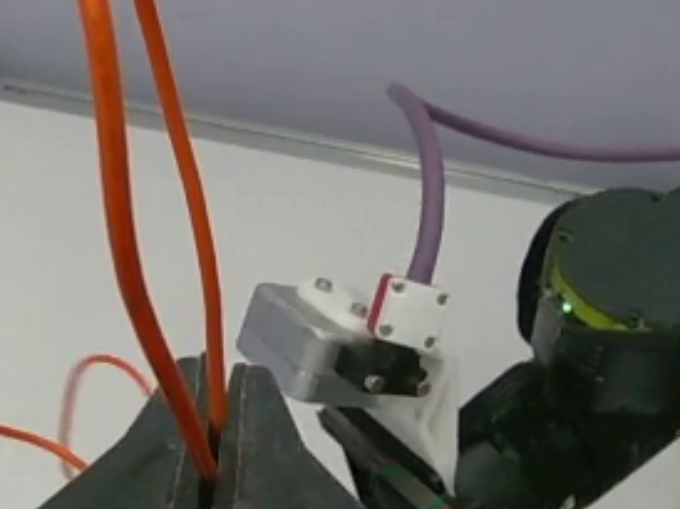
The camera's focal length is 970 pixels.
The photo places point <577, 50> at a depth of eighty-two centimetres.
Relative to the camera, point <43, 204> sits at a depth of eighty-one centimetres.
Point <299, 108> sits ninety-two centimetres from the camera.
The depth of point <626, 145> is eighty-seven centimetres.
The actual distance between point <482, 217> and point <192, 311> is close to twenty-six centimetres.
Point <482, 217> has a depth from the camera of eighty-three centimetres.
